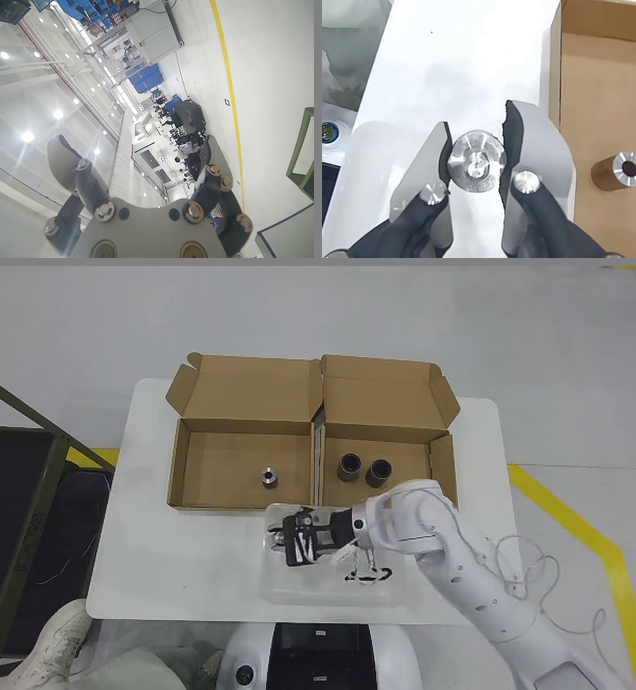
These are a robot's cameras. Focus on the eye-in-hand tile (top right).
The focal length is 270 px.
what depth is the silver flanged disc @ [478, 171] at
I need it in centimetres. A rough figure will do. 11 centimetres.
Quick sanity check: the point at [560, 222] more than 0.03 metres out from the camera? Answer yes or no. Yes.
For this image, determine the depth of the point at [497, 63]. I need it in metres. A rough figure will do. 0.37 metres.
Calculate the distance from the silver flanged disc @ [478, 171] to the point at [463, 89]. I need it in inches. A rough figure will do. 10 inches.
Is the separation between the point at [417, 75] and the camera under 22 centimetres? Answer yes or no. No.
